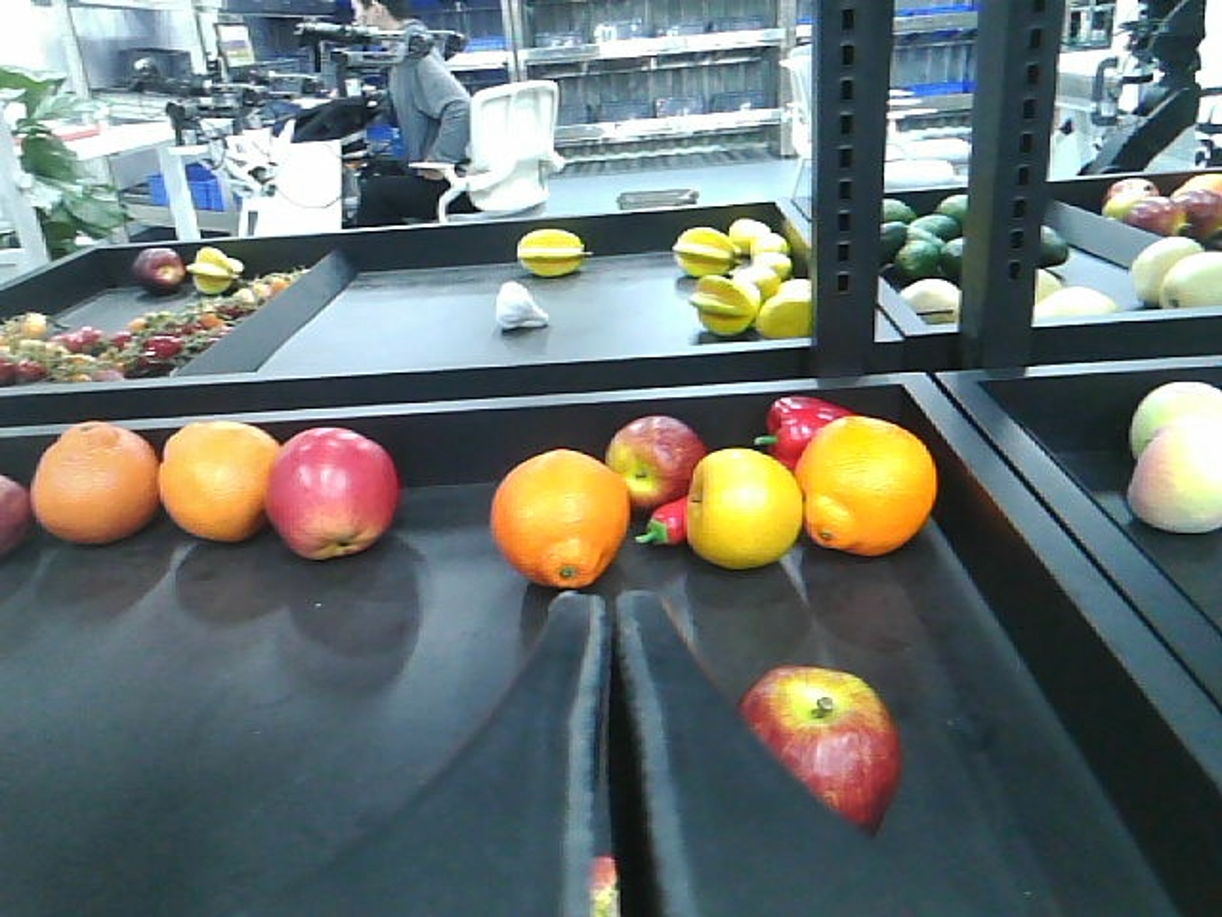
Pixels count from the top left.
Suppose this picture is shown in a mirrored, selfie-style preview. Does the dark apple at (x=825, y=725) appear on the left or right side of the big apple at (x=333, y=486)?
left

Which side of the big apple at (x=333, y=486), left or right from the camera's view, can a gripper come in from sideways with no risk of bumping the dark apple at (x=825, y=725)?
left

